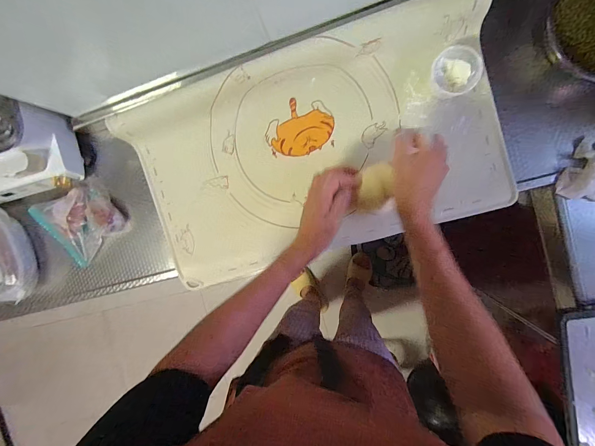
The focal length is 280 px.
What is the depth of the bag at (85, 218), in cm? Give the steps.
Endpoints: (34, 204), (87, 266)
Actual size ≈ 17.7 cm
Size in the image = √((87 - 34)² + (266 - 204)²) = 82 px
Depth = focal length · actual size / size in the image = 280 · 17.7 / 82 = 60.4 cm
